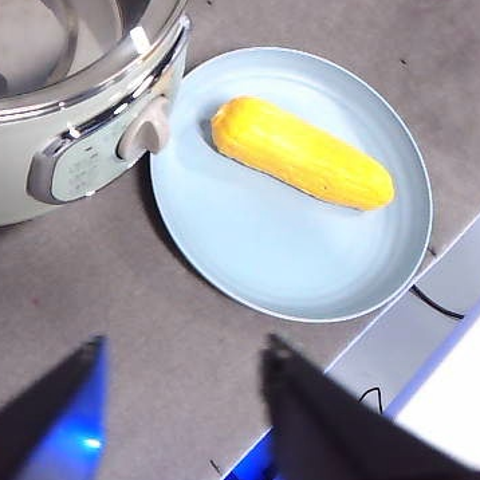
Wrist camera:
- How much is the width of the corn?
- roughly 1.6 inches
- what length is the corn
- roughly 5.1 inches
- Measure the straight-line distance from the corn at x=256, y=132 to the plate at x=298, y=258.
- roughly 3.4 inches
